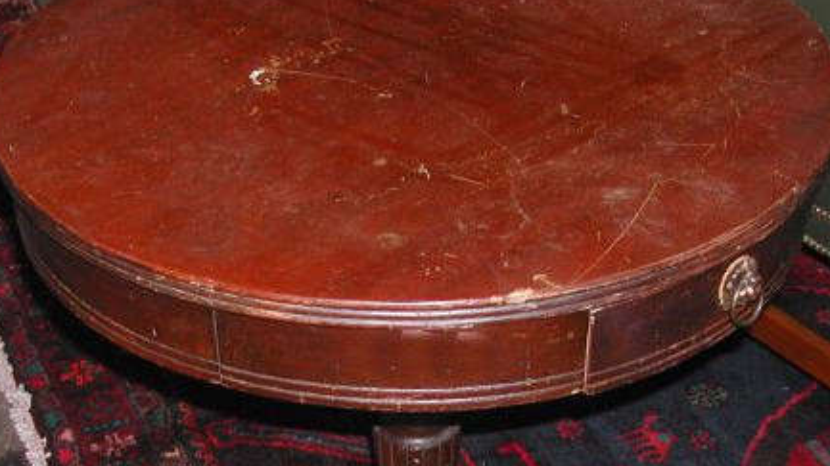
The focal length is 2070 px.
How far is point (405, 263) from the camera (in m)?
1.43
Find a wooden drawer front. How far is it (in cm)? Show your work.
Position in the image: (405, 363)
Opposite edges: (221, 359), (581, 363)
Size in the image = sqrt((581 - 221)^2 + (363 - 359)^2) = 360 px
True size ≈ 25.0 cm
Distance from the camera = focal length * true size / size in the image = 2070 * 25.0 / 360 = 143.8 cm
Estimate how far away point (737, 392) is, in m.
2.26
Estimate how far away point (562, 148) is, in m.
1.53
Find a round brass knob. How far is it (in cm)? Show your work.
Position in the image: (742, 292)
Opposite edges: (740, 326), (742, 256)
Size in the image = sqrt((742 - 740)^2 + (326 - 256)^2) = 70 px
True size ≈ 5.1 cm
Distance from the camera = focal length * true size / size in the image = 2070 * 5.1 / 70 = 150.8 cm
